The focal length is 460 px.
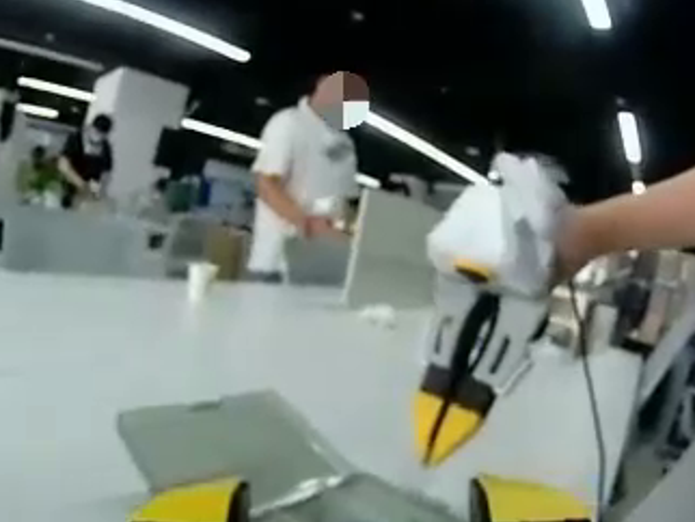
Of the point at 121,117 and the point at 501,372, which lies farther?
the point at 121,117

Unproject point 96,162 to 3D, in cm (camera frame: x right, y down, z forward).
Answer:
(-223.9, -89.9, 361.1)

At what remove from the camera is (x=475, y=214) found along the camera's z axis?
0.26m

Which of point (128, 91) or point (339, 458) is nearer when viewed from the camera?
point (339, 458)

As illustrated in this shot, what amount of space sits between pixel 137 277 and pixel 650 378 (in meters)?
1.48

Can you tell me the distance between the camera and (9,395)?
1.245 feet

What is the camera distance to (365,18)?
3.38 metres

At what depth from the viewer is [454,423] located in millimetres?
284

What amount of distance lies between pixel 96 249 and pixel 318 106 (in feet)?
3.52

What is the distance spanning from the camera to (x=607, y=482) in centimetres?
45.7

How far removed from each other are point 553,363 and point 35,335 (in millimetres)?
1174

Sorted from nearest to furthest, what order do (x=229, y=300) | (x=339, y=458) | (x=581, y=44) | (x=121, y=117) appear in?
(x=339, y=458) < (x=229, y=300) < (x=581, y=44) < (x=121, y=117)

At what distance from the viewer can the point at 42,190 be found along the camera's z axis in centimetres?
265.2

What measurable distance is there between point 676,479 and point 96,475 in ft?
1.59

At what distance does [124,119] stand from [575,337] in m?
5.63

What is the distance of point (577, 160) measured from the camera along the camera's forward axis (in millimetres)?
5002

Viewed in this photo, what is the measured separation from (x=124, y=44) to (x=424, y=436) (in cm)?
563.2

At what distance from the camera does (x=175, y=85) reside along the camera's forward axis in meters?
5.48

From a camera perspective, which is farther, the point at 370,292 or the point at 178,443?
the point at 370,292

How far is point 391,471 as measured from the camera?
435 mm

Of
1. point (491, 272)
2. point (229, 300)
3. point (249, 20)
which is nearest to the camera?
point (491, 272)

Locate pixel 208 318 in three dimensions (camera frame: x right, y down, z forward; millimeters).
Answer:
(-290, 117, 922)

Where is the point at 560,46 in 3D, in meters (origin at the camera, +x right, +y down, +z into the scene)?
(1.669, -1.719, 3.082)
